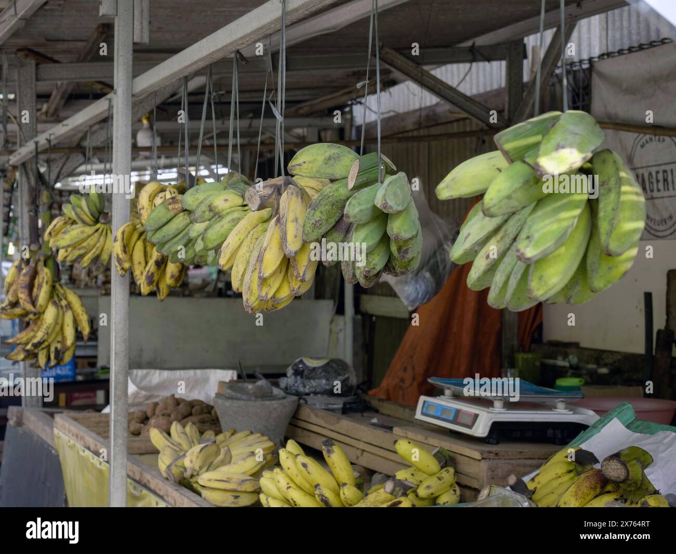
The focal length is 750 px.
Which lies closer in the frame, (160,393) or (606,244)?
(606,244)

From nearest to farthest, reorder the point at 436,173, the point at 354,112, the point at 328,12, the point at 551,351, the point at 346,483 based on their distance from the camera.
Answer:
1. the point at 346,483
2. the point at 328,12
3. the point at 551,351
4. the point at 436,173
5. the point at 354,112

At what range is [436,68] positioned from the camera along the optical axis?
6.68 m

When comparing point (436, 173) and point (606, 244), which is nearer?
point (606, 244)

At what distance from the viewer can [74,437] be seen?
3742 millimetres

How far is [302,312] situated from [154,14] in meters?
4.25

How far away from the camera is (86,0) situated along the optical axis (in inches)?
143

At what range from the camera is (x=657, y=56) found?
444 cm

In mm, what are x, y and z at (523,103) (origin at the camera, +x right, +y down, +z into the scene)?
(1137, -1062, 4594)

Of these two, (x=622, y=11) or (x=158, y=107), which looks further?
(x=158, y=107)

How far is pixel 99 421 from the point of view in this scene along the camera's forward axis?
3.99m

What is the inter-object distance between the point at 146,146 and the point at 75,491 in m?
2.95

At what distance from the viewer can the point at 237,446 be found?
3051 mm

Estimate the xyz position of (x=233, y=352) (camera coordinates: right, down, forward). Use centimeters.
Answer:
(-102, 74, 728)

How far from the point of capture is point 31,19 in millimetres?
3930

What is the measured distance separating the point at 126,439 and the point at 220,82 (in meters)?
3.06

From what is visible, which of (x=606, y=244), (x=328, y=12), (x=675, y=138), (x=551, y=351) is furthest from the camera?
(x=551, y=351)

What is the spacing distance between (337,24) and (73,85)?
117 inches

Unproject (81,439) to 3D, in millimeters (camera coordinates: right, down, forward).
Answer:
(-1236, 785, 3613)

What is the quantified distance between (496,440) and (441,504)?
380mm

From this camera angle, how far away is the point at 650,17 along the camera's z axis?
129 cm

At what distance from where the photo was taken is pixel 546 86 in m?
4.65

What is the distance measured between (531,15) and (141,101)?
2261 mm
